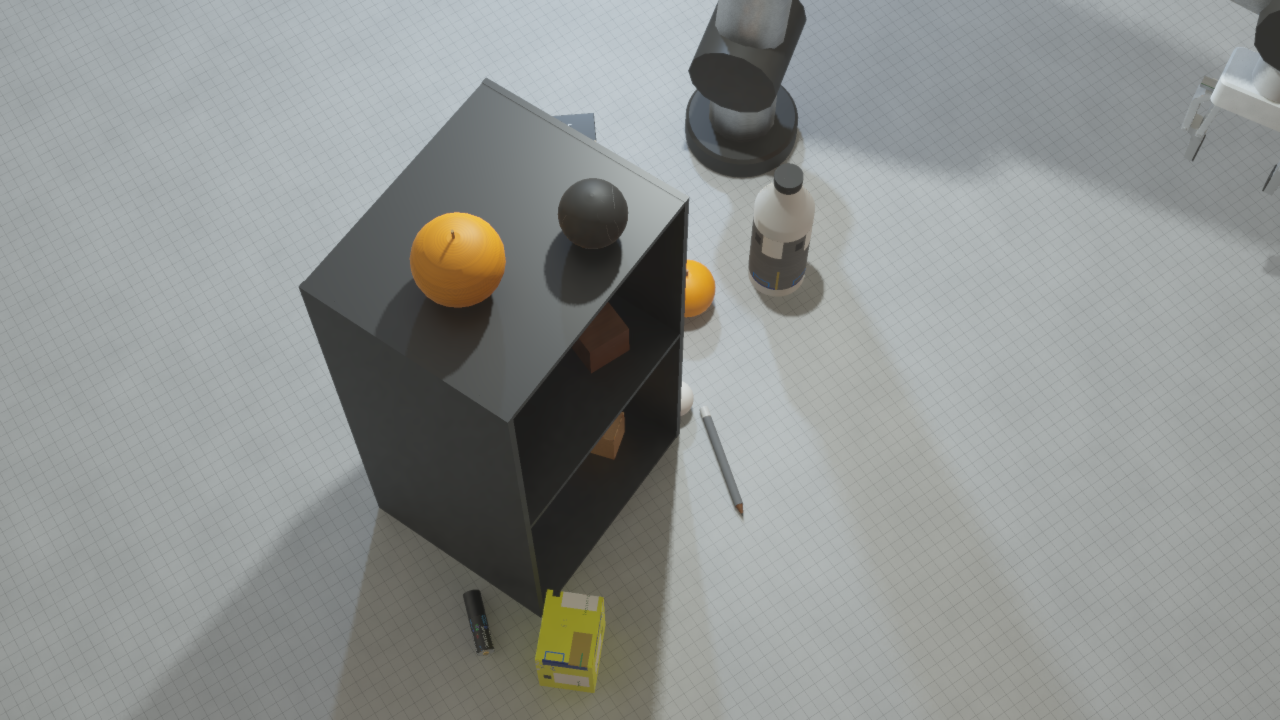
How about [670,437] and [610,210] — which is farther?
[670,437]

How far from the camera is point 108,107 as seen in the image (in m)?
2.065

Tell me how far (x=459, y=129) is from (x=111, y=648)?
0.681 meters

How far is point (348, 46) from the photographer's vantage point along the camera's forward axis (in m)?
2.103

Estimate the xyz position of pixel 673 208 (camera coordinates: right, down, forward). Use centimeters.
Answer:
(2.8, -12.4, 144.4)

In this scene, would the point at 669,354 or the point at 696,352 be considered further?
the point at 696,352

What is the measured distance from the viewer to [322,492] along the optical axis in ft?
6.053

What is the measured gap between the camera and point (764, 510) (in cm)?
183.4

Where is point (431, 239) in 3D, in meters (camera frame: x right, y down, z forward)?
(-0.161, -0.093, 1.355)

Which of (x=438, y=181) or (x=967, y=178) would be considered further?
(x=967, y=178)

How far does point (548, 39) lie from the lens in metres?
2.107

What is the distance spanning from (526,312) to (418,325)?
86mm

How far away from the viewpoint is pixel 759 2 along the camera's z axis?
1.769 metres

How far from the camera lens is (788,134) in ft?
6.570

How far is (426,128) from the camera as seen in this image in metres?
2.050

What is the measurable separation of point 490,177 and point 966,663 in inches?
27.87

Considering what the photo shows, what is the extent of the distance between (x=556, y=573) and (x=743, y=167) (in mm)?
520
